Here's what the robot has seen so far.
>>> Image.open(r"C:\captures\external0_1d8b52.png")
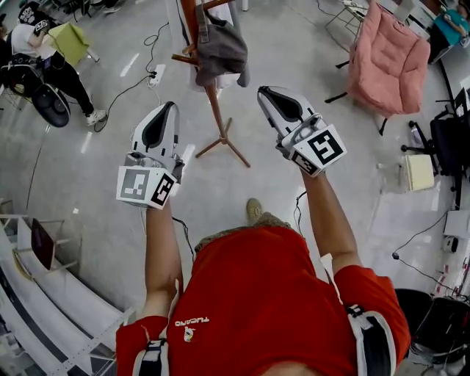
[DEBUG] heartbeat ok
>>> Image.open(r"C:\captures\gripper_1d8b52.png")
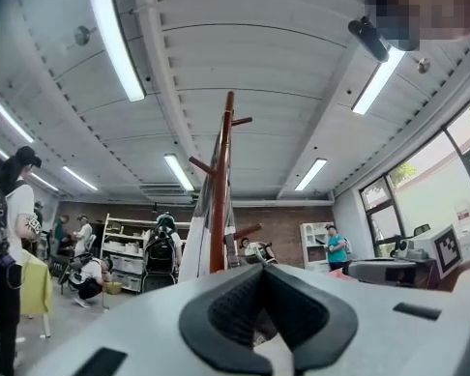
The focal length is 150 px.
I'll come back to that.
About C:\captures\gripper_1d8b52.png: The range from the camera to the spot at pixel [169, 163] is 2.48 m.
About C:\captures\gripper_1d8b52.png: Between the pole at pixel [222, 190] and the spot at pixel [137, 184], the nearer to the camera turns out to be the pole at pixel [222, 190].
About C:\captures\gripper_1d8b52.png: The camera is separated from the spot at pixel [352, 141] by 2.12 m.
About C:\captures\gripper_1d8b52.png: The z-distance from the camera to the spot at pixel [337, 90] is 1.28 m.
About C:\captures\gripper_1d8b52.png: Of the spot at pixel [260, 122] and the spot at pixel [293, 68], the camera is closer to the spot at pixel [293, 68].
